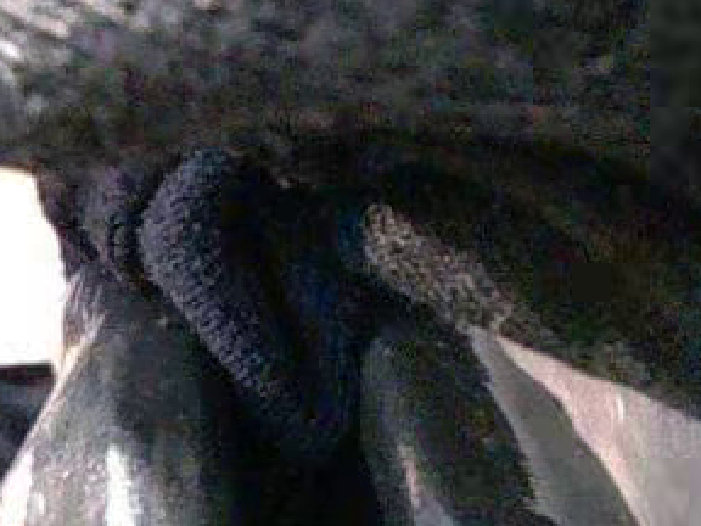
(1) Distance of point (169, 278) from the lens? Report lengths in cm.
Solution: 6.4 cm
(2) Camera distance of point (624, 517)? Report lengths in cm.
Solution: 6.5 cm
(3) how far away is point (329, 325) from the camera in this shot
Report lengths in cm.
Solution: 6.7 cm
